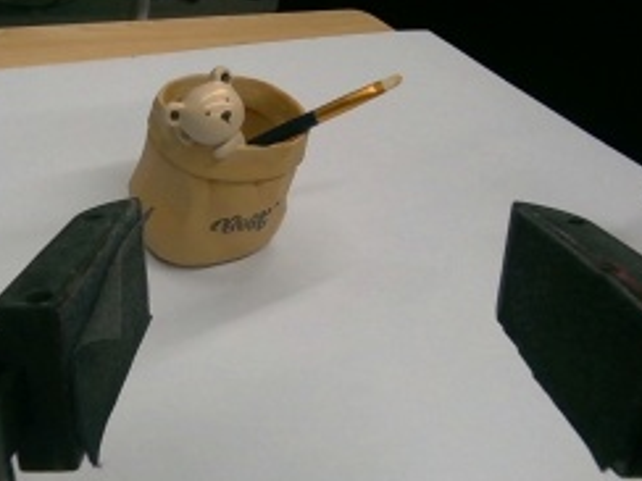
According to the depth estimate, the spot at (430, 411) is 28.1 centimeters from the camera.
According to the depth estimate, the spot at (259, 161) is 26.4 centimeters from the camera.
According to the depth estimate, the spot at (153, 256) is 29.7 centimeters from the camera.
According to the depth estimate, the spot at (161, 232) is 28.0 centimeters from the camera.
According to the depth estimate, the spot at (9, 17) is 172.8 centimeters from the camera.
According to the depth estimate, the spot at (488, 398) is 30.0 centimeters from the camera.
